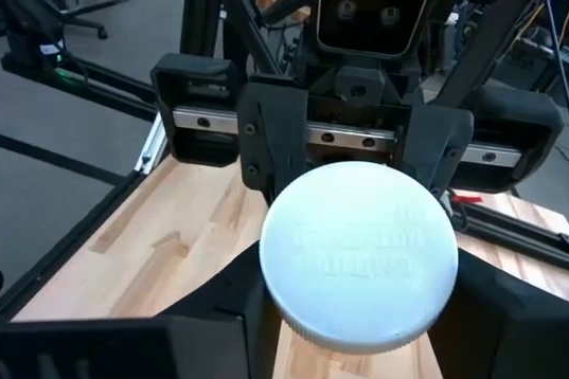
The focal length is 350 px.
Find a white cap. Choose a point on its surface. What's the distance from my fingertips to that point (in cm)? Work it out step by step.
Where the fingertips would meet: at (355, 246), depth ~ 10.9 cm
White cap: at (356, 254), depth ~ 7.3 cm
Forward = object depth - fingertip depth = 7.3 - 10.9 = -3.6 cm
Right of the fingertips ~ -0.3 cm
Down from the fingertips ~ -0.4 cm
Total distance = sqrt(forward**2 + right**2 + down**2) = sqrt((-3.6)**2 + (-0.3)**2 + (-0.4)**2) = 3.6 cm
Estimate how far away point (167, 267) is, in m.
0.355
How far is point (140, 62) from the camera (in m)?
2.180
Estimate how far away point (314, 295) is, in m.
0.069
